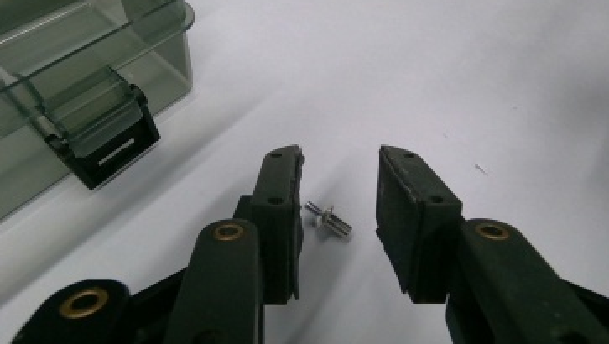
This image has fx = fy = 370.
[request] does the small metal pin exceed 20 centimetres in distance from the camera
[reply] No.
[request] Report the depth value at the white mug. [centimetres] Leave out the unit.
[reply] White mug not found.
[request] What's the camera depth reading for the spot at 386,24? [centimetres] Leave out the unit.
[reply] 17.4
